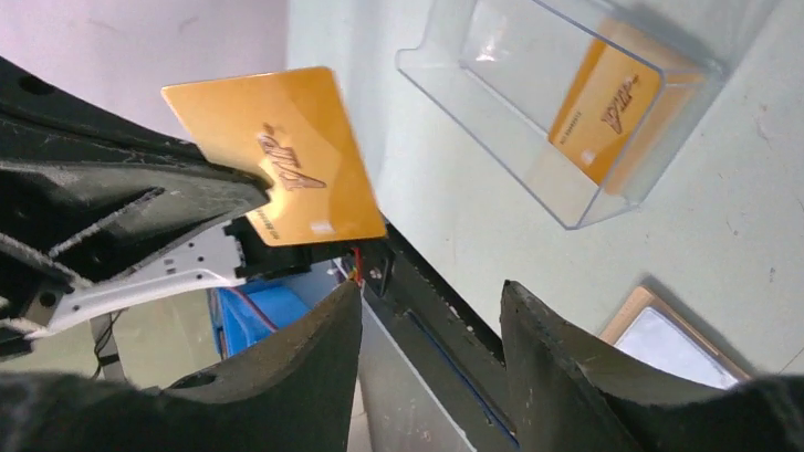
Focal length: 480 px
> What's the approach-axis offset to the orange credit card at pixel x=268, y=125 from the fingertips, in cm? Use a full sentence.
The forward distance from the fingertips along the gripper's axis to the orange credit card at pixel x=268, y=125 is 4.4 cm.
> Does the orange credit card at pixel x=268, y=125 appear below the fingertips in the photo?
No.
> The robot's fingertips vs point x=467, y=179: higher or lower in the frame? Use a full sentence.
In the frame, the robot's fingertips appear lower than point x=467, y=179.
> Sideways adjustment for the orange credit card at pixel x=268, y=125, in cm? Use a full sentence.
Taken left-right from the claw, the orange credit card at pixel x=268, y=125 is located 5.4 cm left.
